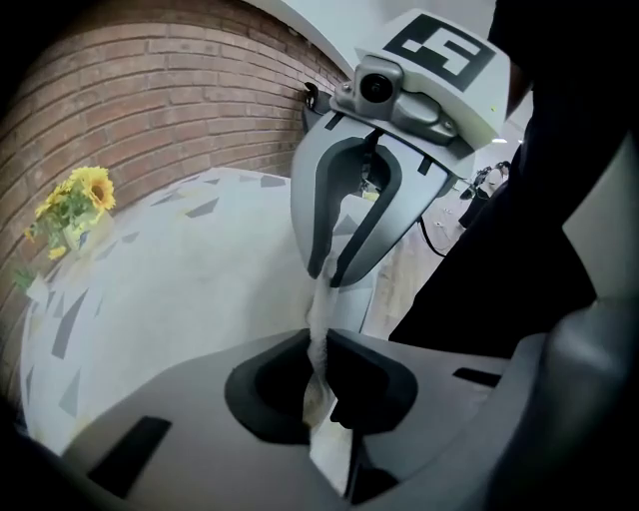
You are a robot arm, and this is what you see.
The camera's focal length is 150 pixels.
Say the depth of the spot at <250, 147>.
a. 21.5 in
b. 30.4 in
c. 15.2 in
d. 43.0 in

a.

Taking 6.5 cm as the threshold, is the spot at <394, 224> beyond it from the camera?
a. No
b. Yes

b.

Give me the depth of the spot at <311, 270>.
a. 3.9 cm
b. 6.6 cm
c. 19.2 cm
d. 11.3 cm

d.

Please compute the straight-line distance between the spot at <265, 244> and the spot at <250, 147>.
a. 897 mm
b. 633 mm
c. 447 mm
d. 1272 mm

b.

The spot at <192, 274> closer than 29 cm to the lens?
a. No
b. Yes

b.

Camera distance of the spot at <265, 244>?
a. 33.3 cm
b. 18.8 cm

b.

